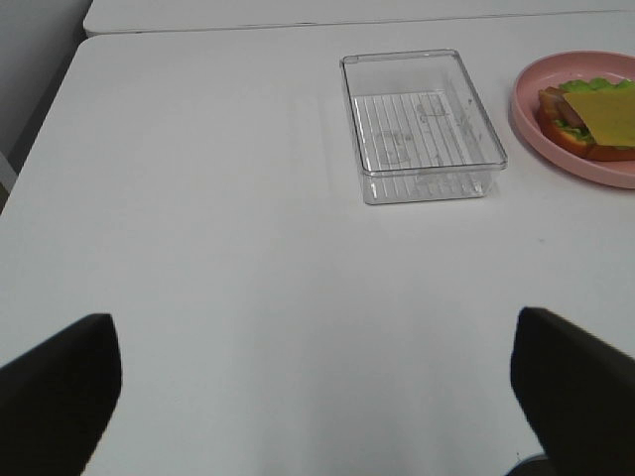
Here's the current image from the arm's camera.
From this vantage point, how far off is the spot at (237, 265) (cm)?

42.6 centimeters

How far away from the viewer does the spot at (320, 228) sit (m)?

0.453 meters

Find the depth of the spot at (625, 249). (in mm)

433 millimeters

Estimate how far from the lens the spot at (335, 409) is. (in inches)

13.5 inches

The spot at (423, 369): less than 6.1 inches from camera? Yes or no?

No

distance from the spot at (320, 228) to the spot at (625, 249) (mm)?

268 millimeters

